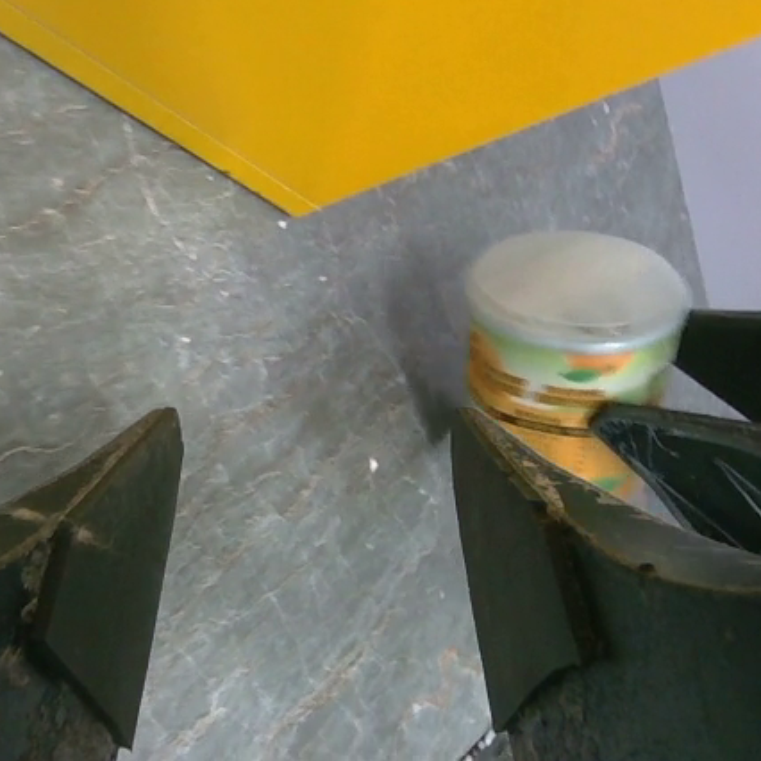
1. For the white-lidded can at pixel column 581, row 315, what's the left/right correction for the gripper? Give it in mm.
right: 88
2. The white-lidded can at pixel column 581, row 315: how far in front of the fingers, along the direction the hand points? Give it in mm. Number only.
70
